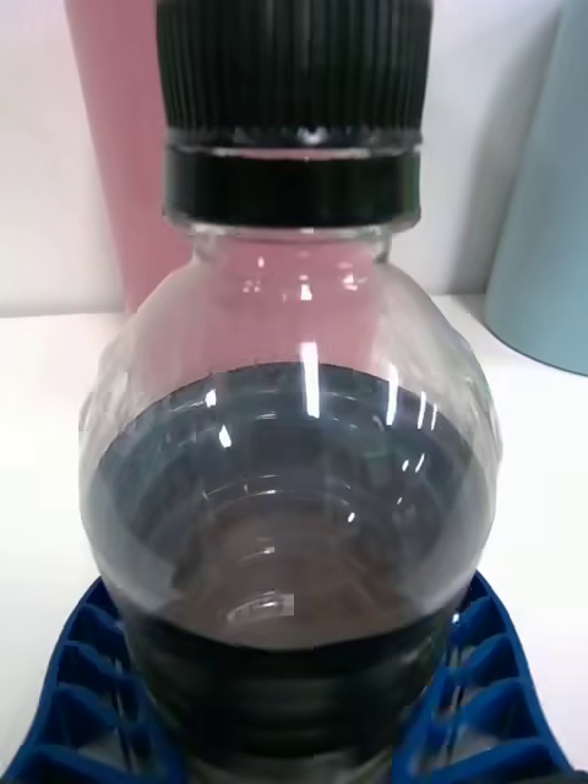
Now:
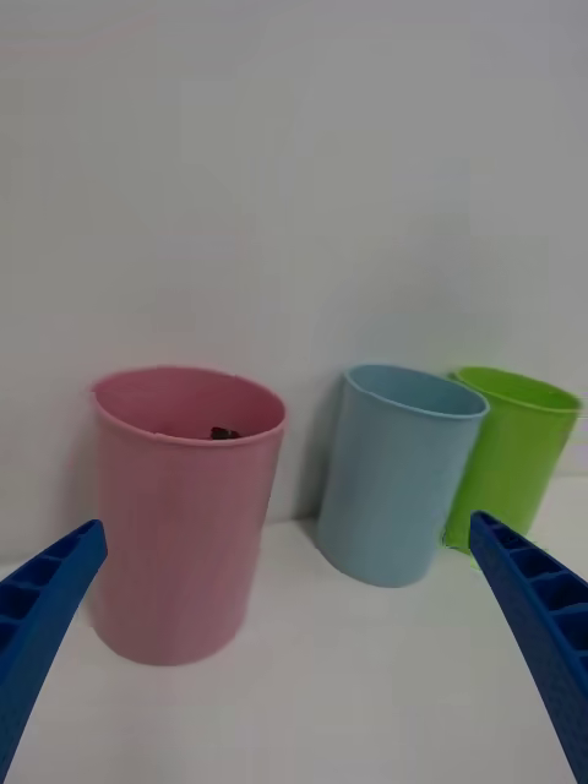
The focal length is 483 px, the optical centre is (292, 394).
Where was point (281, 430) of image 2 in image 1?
out of view
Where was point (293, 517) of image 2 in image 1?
[450, 290]
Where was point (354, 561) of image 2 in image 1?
[551, 337]
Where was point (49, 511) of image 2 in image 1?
[94, 243]
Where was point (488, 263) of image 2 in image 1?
out of view
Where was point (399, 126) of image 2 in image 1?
out of view
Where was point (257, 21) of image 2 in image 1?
out of view
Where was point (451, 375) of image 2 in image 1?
out of view
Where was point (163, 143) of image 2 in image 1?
out of view
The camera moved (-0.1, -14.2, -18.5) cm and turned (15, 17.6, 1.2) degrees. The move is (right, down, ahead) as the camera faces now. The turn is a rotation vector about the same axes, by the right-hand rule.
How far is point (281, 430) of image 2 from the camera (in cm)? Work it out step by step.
In image 1: out of view, so can't triangulate
Depth ~ 38.2 cm
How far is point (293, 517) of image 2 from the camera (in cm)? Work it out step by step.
In image 1: (450, 290)
Lens distortion: small
With the camera's turn undone = (450, 290) rotated by (-15, -17.6, -1.2) degrees = (293, 419)
Disparity in y = 419 - 517 = -98 px
Pixels from centre = 419 - 394 = 25 px
Depth = (focal length * move down - pixels from centre * move ahead) / disparity = (483 * (-14.2) - 25 * (-18.5)) / (-98) = (-6858.6 - (-462.5)) / (-98) = -6396.1 / (-98) = 65.3 cm
